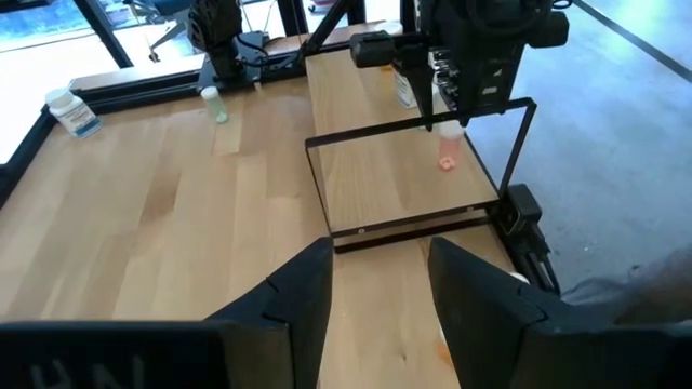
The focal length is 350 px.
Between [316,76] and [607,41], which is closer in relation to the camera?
[316,76]

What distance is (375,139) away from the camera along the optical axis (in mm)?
488

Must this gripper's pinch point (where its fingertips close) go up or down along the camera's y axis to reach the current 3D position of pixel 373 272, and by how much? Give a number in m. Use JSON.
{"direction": "down", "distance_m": 0.069}

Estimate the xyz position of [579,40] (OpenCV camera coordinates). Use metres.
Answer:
(1.398, -0.958, 2.104)

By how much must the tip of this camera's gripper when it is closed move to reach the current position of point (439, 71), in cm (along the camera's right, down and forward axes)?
(6.9, -12.9, 19.4)

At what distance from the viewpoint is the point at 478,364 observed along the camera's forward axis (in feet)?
0.244

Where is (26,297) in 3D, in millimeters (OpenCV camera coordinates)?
(-410, 127, 440)

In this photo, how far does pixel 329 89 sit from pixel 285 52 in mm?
218

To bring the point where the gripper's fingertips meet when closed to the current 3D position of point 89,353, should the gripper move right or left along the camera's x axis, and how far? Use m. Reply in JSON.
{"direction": "left", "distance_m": 0.036}

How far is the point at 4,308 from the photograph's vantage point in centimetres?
43.4

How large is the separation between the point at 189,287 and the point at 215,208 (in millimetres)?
124

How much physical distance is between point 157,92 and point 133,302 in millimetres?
456

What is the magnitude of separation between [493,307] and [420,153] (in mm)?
406

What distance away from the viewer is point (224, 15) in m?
0.575

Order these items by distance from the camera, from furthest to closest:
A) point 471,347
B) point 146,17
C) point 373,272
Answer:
point 146,17
point 373,272
point 471,347

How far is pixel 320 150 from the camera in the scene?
488 millimetres

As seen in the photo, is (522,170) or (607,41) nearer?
(522,170)

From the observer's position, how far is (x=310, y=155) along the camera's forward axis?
303 mm

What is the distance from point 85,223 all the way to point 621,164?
5.953ft

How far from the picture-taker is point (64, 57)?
7.999 feet

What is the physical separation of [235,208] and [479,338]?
466mm

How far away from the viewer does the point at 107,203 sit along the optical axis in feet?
1.746

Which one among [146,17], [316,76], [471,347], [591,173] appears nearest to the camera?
[471,347]

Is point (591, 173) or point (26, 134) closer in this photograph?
point (26, 134)

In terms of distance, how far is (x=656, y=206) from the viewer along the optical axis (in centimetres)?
131.0

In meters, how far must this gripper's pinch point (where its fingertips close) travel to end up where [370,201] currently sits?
0.311

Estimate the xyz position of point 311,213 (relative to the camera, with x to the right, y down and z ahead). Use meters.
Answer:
(-0.050, 0.021, 0.476)
